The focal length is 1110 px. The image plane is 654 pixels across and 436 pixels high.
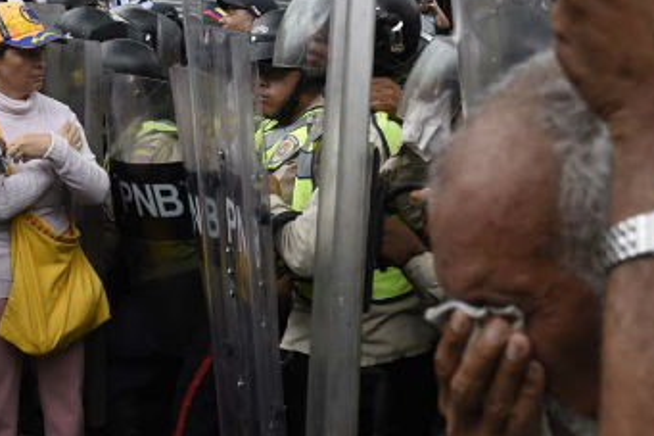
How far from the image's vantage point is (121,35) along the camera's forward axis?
6.98 meters

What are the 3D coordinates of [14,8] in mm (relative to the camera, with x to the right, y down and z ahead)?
(-1195, -797, 4523)

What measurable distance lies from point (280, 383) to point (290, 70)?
4.26ft

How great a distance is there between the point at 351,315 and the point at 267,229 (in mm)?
1028

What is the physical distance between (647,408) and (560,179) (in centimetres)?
30

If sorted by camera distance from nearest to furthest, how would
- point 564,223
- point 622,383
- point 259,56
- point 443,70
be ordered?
point 622,383, point 564,223, point 443,70, point 259,56

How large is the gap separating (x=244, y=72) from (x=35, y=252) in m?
1.60

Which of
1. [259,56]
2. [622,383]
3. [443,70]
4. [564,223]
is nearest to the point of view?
[622,383]

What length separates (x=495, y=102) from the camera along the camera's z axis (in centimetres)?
108

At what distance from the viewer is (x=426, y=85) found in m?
3.38

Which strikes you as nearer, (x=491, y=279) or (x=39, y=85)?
(x=491, y=279)

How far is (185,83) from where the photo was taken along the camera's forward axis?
368 centimetres

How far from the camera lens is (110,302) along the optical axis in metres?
5.35

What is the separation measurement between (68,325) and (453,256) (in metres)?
3.69

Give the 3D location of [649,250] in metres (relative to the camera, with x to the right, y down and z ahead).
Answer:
(0.22, 0.02, 0.73)

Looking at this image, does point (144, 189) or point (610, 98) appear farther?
point (144, 189)

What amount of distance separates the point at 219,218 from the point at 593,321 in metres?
2.74

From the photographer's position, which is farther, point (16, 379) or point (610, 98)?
point (16, 379)

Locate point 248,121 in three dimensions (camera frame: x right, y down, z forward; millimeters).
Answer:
(-225, -276, 3323)

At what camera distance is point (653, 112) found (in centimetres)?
76

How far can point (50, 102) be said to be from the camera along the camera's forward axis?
4725 mm

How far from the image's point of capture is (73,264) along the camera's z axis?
15.2ft

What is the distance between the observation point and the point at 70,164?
4.45m
